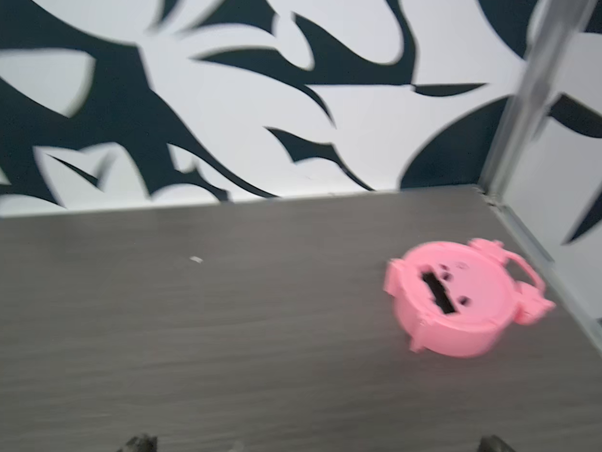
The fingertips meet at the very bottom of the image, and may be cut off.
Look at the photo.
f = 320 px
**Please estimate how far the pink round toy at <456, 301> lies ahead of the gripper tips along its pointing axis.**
approx. 0.179 meters

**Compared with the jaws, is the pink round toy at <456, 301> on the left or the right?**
right

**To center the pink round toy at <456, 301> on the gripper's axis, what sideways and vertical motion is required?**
right by 0.107 meters, down by 0.065 meters

